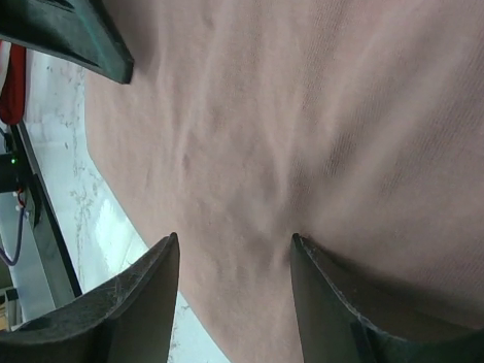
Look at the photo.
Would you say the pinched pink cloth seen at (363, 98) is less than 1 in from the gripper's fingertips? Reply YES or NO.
NO
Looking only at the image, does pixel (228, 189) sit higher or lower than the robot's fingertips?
higher
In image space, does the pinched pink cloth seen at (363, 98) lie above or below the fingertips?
above
